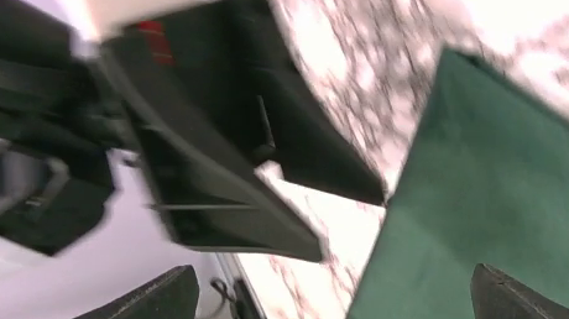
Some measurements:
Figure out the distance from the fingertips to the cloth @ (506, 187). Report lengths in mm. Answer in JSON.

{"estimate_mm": 152}

